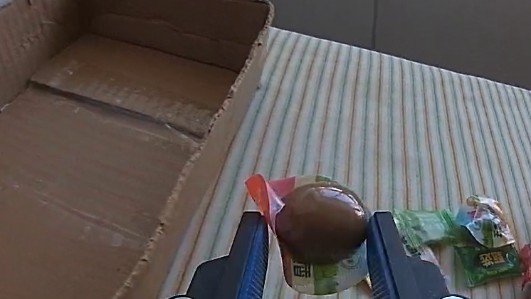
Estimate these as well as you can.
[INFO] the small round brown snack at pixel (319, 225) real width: 1.0 inches
